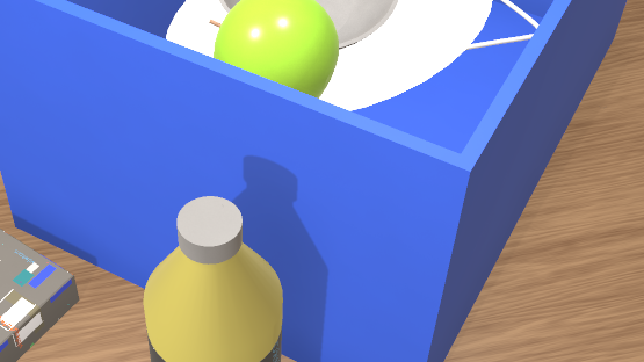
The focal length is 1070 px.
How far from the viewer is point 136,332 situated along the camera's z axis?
674 millimetres

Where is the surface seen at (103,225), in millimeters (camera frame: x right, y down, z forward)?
(-137, 28, 667)

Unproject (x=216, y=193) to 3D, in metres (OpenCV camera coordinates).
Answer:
(-0.058, 0.007, 0.585)

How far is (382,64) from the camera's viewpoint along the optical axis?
69.3 cm

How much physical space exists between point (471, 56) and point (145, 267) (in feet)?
1.09

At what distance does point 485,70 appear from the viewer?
851 mm

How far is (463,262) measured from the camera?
57.7 centimetres

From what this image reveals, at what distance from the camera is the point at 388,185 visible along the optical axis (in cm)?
51.3

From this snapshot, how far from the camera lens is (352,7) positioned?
0.74m

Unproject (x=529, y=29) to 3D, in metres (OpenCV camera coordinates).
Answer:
(0.170, -0.124, 0.886)

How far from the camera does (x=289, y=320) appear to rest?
638 mm

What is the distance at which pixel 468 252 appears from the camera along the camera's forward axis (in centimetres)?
57.8

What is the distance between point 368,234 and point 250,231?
8.0cm

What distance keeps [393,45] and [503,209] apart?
13.6 cm

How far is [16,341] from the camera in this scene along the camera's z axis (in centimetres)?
64.4
